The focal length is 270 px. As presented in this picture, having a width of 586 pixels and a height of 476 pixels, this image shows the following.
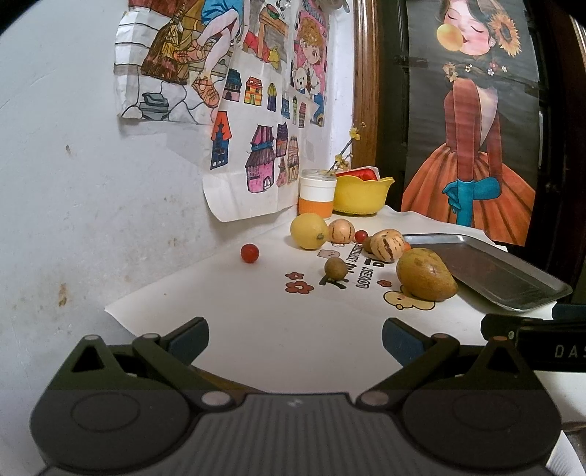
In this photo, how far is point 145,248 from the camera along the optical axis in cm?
25.3

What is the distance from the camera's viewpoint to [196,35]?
0.230m

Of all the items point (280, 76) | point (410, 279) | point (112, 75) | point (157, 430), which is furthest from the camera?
point (280, 76)

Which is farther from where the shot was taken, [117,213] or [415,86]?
[415,86]

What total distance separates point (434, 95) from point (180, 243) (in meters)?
1.025

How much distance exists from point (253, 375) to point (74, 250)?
180 mm

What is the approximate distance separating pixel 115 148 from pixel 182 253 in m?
0.151

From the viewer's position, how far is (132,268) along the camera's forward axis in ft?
0.786

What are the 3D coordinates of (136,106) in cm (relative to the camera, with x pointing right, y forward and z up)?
(-15.2, 19.9, 14.1)

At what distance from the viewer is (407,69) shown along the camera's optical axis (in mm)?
804

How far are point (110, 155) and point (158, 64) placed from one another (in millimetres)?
110

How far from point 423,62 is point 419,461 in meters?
1.174

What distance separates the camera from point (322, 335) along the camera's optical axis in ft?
0.701

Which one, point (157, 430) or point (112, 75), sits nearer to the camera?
point (157, 430)

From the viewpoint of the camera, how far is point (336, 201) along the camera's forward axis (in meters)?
0.659

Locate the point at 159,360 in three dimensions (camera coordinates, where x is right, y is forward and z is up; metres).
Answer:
(-0.044, 0.076, -0.035)

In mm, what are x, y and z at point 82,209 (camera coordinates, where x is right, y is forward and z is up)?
(-180, 176, 38)

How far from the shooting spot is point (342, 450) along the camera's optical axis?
0.040 metres

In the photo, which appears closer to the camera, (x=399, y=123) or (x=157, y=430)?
(x=157, y=430)

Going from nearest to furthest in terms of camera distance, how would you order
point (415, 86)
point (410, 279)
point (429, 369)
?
point (429, 369) → point (410, 279) → point (415, 86)

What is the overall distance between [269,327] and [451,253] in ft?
1.233

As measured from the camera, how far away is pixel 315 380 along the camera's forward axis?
167 millimetres

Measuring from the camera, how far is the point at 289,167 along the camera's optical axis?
0.529m
